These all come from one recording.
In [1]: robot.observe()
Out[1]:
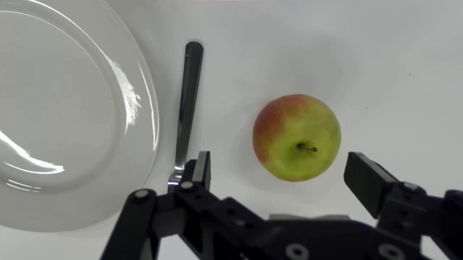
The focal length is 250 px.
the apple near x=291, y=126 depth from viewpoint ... 17 cm.
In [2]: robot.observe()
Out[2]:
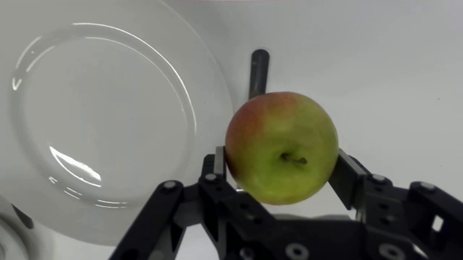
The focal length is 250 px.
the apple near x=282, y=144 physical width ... 7 cm.
